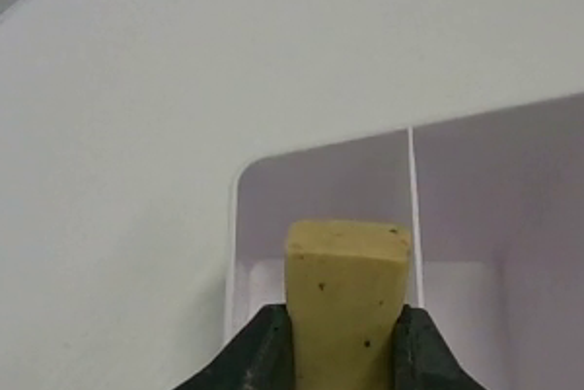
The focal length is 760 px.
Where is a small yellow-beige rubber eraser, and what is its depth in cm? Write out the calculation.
Position in the image: (347, 268)
Opposite edges: (289, 307), (398, 315)
Size in the image = sqrt((398 - 289)**2 + (315 - 307)**2) = 109 px
True size ~ 2.0 cm
Distance from the camera = focal length * true size / size in the image = 760 * 2.0 / 109 = 13.9 cm
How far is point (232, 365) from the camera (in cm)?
11.1
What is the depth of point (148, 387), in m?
0.254
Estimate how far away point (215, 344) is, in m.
0.262
